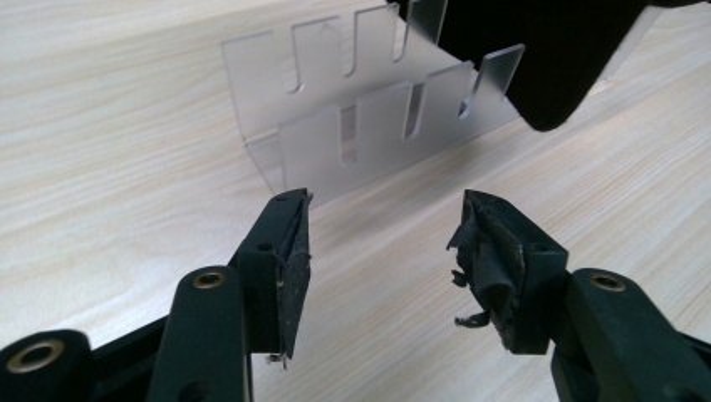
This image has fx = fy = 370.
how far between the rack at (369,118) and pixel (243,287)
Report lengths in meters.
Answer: 0.116 meters
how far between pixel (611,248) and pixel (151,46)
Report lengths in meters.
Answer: 0.349 meters
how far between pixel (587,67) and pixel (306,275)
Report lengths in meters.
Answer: 0.144 meters
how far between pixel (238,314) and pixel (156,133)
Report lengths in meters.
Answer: 0.208 meters
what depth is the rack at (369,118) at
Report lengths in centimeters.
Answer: 17.2 centimeters
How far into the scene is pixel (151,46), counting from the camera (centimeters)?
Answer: 28.4 centimeters
